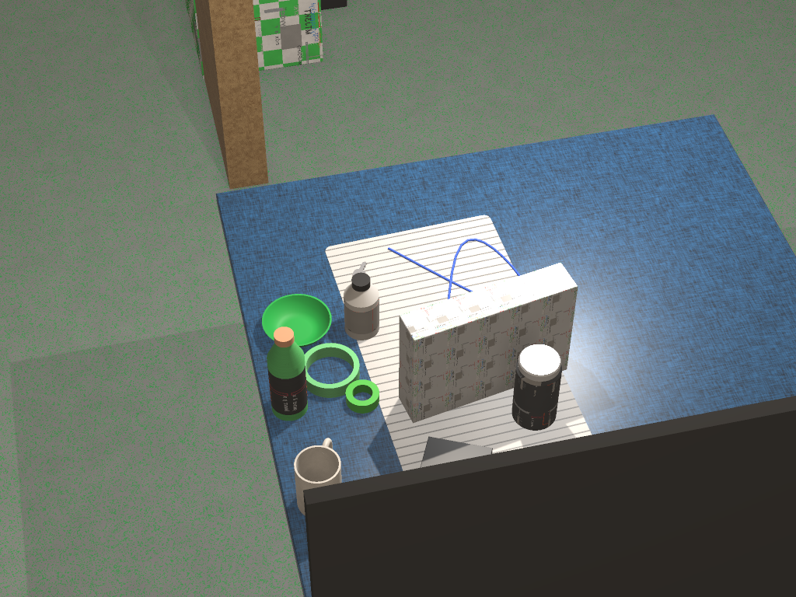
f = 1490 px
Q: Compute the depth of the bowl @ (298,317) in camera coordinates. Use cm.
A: 246 centimetres.
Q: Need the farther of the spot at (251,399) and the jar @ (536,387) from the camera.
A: The spot at (251,399).
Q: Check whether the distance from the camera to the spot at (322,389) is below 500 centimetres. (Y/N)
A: Y.
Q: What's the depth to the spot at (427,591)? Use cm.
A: 184 centimetres.
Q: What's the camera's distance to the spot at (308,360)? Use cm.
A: 238 centimetres.
